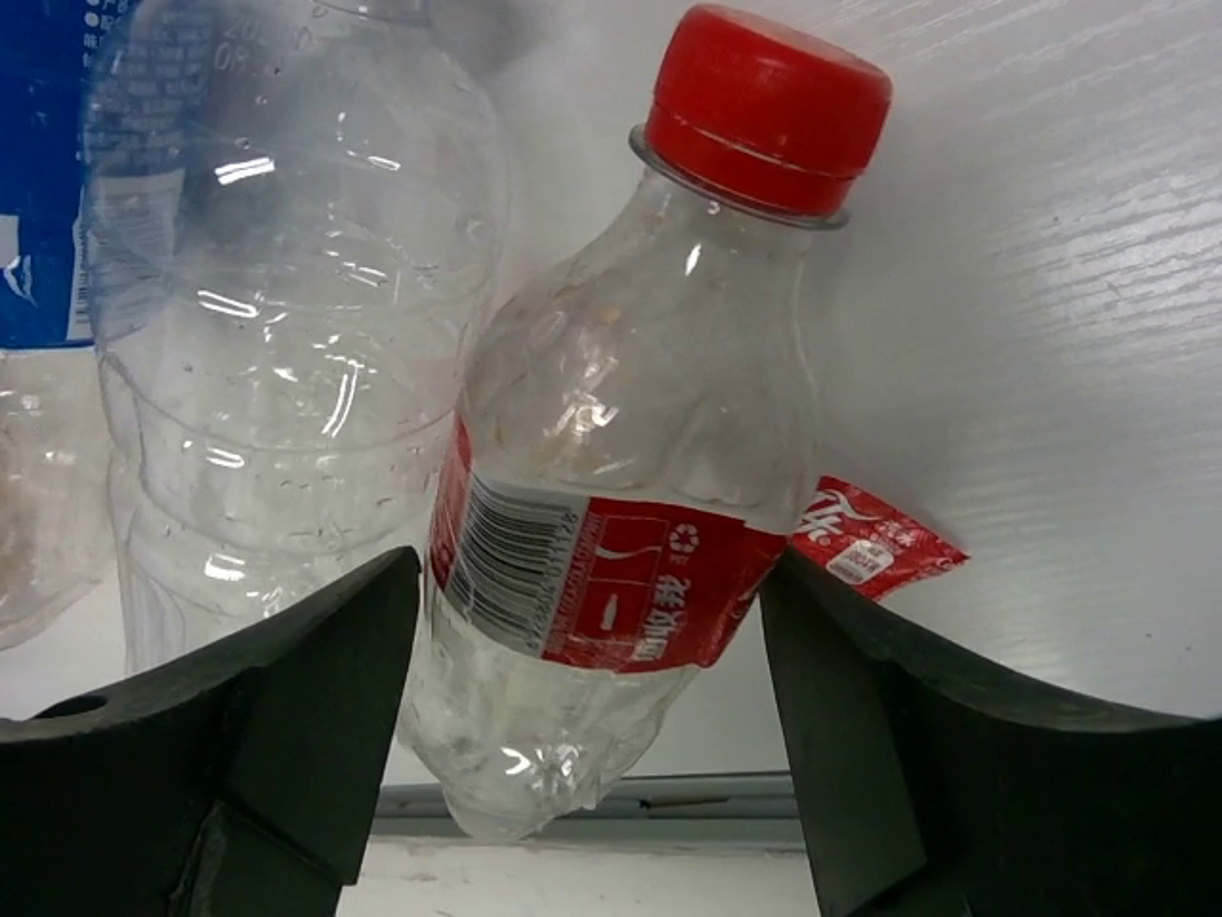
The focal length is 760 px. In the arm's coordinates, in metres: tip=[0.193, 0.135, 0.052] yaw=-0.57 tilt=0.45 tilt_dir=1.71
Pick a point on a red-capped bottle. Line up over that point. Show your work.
Red-capped bottle: at (631, 478)
Spot straight below the gripper: (588, 561)
Offset right in the picture: about 0.015 m
Offset up in the picture: about 0.034 m
Picture right, in the arm's axes = (cos(yaw), sin(yaw)) = (cos(-0.57), sin(-0.57)) = (0.842, -0.540)
Picture up, in the arm's axes = (-sin(yaw), cos(yaw)) = (0.540, 0.842)
Move = offset right * picture right + offset up * picture up = 0.015 * (0.842, -0.540) + 0.034 * (0.540, 0.842) = (0.031, 0.021) m
Goal = tip + move = (0.193, 0.135) + (0.031, 0.021) = (0.224, 0.156) m
Distance to move = sqrt(0.031^2 + 0.021^2) = 0.037 m
Lined up before moving (within 0.02 m)? 0.037 >= 0.02, so no
